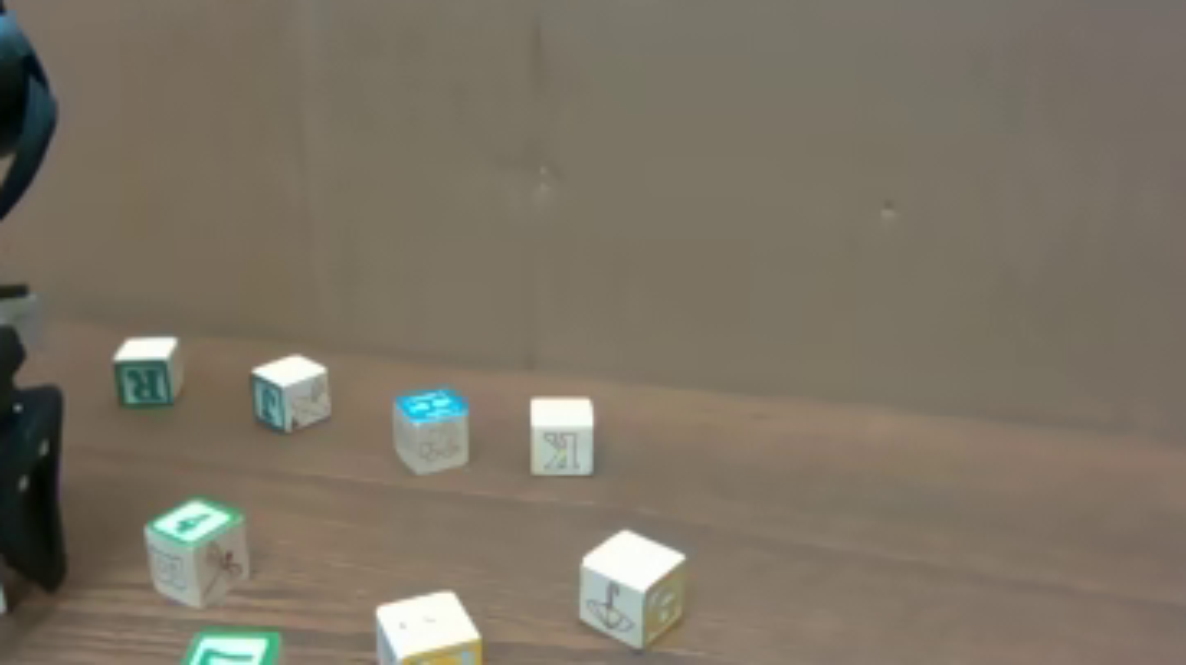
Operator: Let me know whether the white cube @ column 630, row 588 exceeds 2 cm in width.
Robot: Yes
